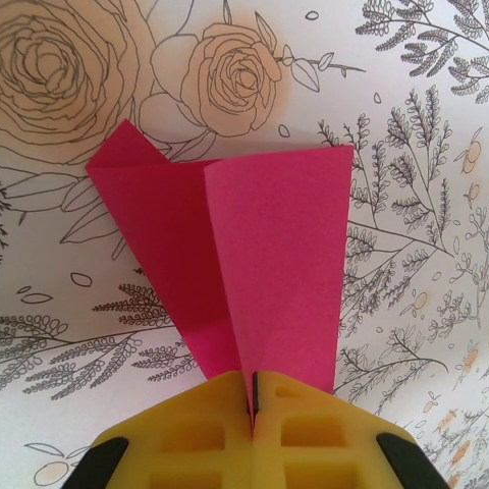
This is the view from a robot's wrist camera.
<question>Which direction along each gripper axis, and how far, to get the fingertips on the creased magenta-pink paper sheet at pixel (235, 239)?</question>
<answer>Left by 0.2 inches; up by 1.0 inches; forward by 1.2 inches</answer>
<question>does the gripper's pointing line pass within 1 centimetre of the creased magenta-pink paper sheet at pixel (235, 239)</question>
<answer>No</answer>
